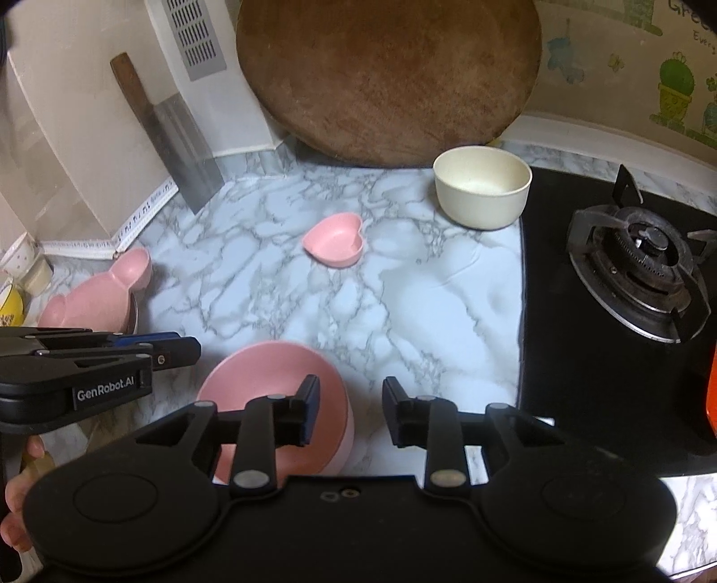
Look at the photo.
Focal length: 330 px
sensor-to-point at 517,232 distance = 33.5 cm
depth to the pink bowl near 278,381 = 24.0 cm
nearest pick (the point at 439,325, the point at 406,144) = the point at 439,325
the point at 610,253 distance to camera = 26.5 cm
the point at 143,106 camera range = 34.2 cm
